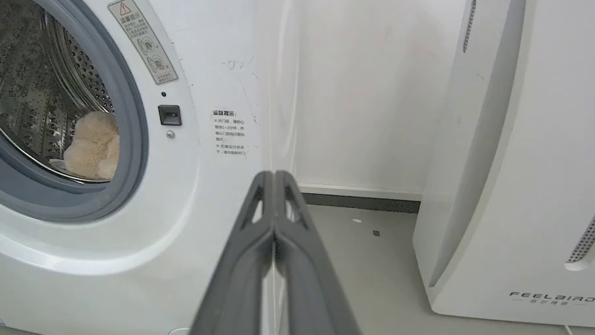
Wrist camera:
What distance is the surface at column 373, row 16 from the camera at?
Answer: Roughly 27.8 inches.
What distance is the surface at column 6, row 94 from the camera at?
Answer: Roughly 19.0 inches.
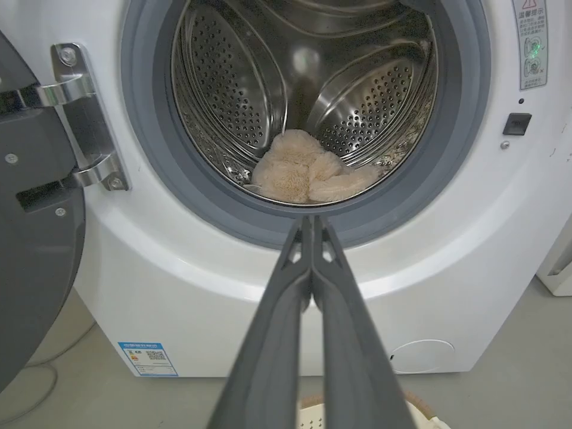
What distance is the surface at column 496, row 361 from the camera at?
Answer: Roughly 21.2 inches.
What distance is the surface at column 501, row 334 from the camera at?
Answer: Roughly 22.8 inches.
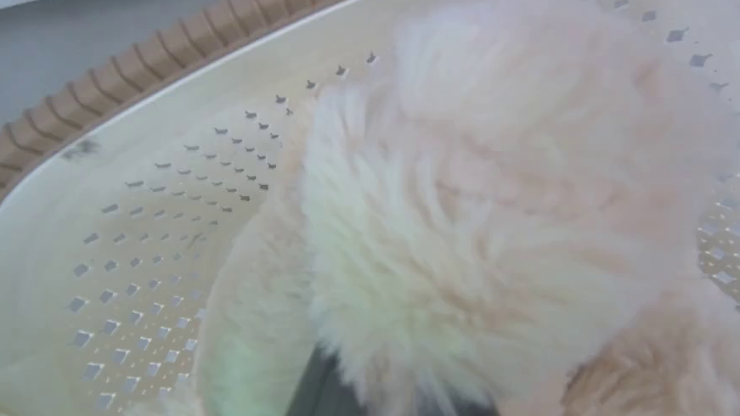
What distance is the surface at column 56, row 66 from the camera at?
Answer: Roughly 11.3 inches.
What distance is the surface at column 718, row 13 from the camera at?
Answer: Roughly 5.5 inches.
